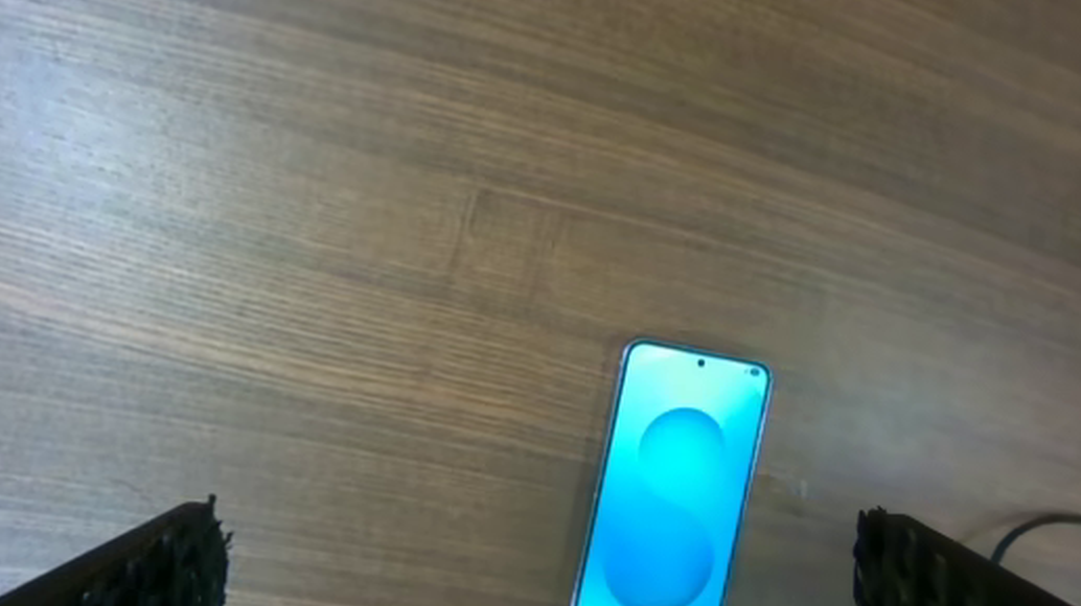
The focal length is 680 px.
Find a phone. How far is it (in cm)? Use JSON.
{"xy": [693, 393], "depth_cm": 30.1}
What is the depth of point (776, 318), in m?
0.32
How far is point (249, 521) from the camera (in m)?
0.28
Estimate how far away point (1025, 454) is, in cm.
34.8
